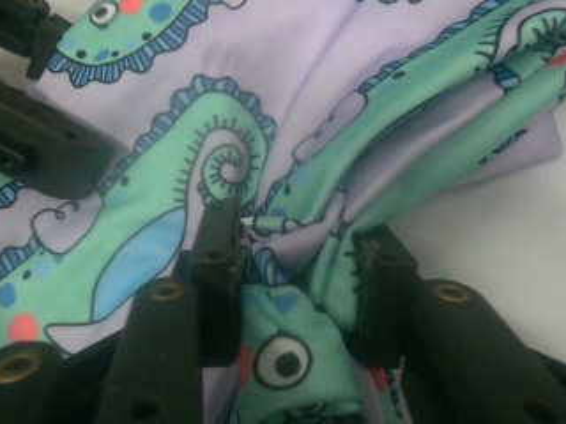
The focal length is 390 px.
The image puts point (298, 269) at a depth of 0.082 m.
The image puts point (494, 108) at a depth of 0.082 m.
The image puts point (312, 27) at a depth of 0.112 m.
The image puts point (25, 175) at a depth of 0.099 m.
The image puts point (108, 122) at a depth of 0.110 m.
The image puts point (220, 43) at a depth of 0.116 m.
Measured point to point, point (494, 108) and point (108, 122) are 0.099 m apart.
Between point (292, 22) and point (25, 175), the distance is 0.088 m.
